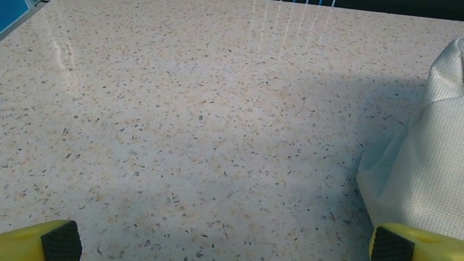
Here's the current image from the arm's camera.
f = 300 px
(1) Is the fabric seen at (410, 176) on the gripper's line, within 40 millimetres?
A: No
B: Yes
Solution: A
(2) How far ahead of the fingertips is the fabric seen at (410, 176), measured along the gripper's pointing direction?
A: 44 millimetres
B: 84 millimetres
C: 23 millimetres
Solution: A
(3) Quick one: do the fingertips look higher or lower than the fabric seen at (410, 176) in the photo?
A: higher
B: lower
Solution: B
